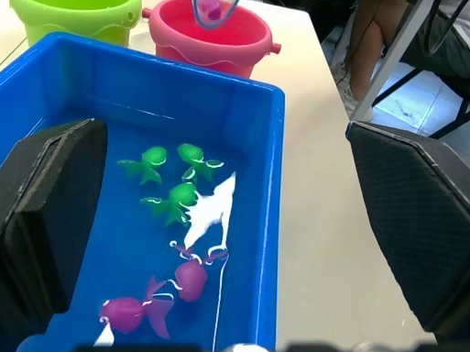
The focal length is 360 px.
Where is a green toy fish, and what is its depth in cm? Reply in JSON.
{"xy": [154, 157], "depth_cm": 28.7}
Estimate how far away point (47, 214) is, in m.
0.06
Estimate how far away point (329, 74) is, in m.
0.51
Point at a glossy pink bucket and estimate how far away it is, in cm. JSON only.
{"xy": [232, 49], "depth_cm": 30.5}
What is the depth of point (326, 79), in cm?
49.2
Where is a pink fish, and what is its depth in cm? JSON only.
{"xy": [124, 313], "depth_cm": 19.5}
